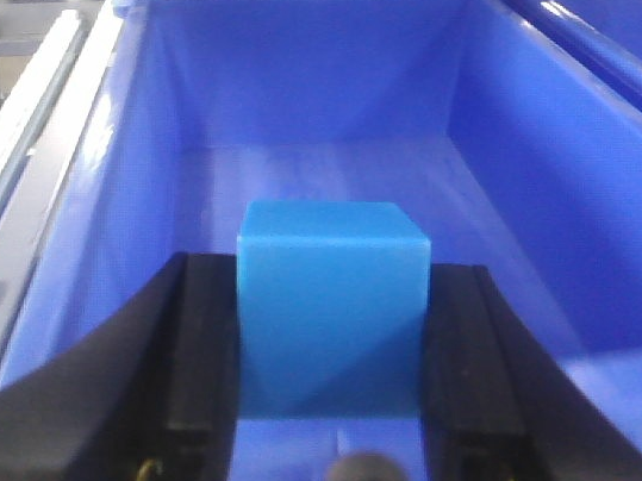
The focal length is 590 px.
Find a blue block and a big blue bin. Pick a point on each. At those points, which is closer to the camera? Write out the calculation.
Blue block: at (332, 304), depth ~ 10.2 cm
Big blue bin: at (518, 142), depth ~ 52.4 cm
Depths: 10.2 < 52.4
Closer: blue block
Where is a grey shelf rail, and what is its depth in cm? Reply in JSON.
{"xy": [17, 142], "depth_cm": 70.5}
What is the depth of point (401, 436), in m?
0.162
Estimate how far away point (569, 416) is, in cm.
7.2
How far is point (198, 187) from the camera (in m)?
0.593
